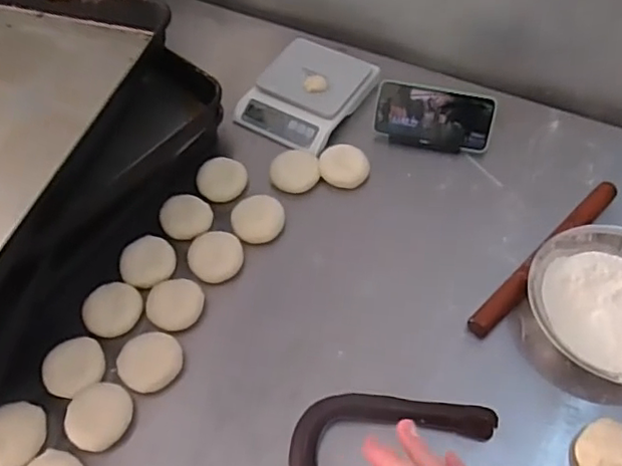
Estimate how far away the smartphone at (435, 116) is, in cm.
83.3
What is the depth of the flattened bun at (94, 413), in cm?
63.7
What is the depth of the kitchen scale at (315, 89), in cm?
88.2
